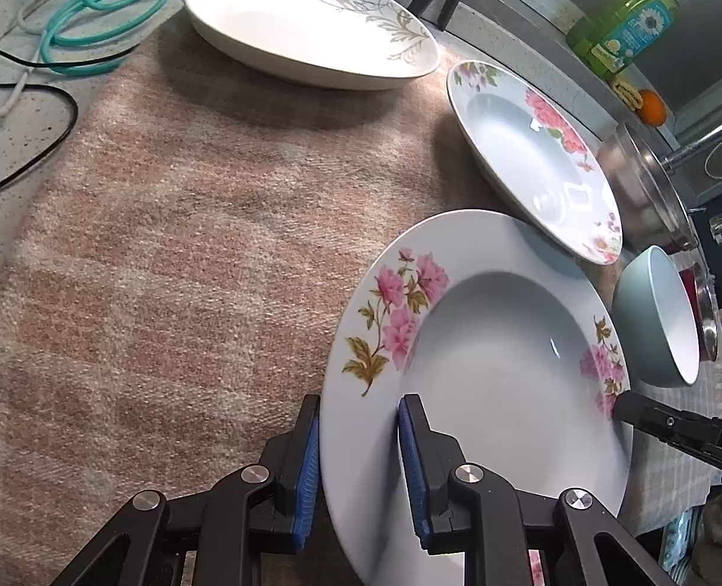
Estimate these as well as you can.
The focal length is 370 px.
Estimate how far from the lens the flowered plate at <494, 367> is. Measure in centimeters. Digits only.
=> 16.7
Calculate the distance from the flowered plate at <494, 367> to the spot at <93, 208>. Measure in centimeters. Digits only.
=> 19.8
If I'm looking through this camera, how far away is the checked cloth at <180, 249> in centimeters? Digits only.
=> 13.2
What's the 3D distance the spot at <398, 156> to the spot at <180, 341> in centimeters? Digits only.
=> 14.6
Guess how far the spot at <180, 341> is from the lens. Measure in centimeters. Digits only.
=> 12.1
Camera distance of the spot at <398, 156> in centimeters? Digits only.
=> 19.2
